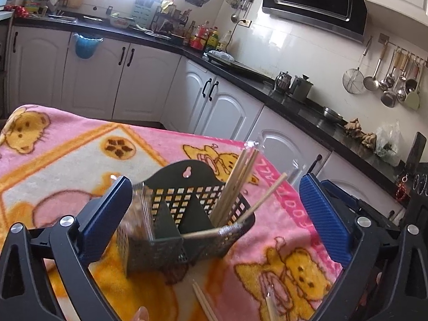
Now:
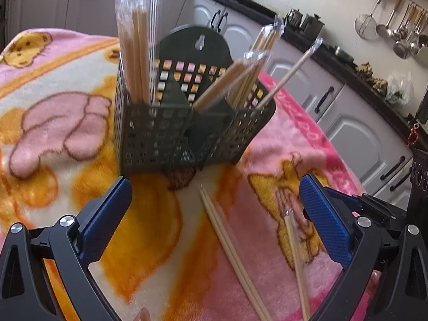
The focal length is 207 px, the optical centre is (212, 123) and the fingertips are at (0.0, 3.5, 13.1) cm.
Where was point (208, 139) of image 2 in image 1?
[198, 248]
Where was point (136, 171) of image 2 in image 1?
[139, 270]
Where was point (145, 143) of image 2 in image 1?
[147, 253]
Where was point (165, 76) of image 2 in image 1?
[159, 199]
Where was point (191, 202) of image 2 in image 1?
[185, 293]
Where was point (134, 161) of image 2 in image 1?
[138, 264]
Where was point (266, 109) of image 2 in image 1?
[246, 222]
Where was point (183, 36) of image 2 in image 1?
[172, 169]
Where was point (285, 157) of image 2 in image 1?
[269, 243]
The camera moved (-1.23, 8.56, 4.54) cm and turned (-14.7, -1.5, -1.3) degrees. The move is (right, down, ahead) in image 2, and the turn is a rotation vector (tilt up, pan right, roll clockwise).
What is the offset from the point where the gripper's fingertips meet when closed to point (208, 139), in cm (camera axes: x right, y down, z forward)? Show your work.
In image 1: (198, 248)
Lens distortion: too large to triangulate
Depth: about 23.7 cm
Right of the camera = (x - centre x) * depth / focal length = (208 - 212) * 23.7 / 207 = -0.5 cm
Down from the camera = (y - centre y) * depth / focal length = (139 - 123) * 23.7 / 207 = 1.8 cm
Offset = (right, down, depth) - fingertips = (-0.5, 1.8, 23.7) - (0.0, 3.5, 13.1) = (-0.5, -1.7, 10.6) cm
Between the fingers? no
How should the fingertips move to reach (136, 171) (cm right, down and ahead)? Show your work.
In image 1: (139, 270)
Lens distortion: too large to triangulate
Depth: about 22.0 cm
Right of the camera: about -8.7 cm
Down from the camera: about 5.5 cm
Offset = (right, down, depth) - fingertips = (-8.7, 5.5, 22.0) - (0.0, 3.5, 13.1) = (-8.7, 2.0, 8.9) cm
Between the fingers? no
